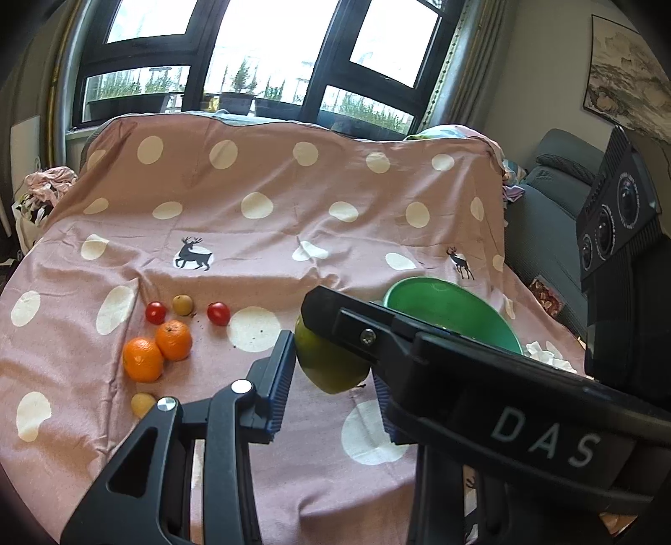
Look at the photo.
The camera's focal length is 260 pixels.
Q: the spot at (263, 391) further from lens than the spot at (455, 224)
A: No
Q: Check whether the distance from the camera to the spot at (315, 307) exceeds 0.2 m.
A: No
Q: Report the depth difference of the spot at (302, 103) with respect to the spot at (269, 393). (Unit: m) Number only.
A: 0.951
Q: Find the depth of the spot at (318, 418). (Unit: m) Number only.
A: 0.219
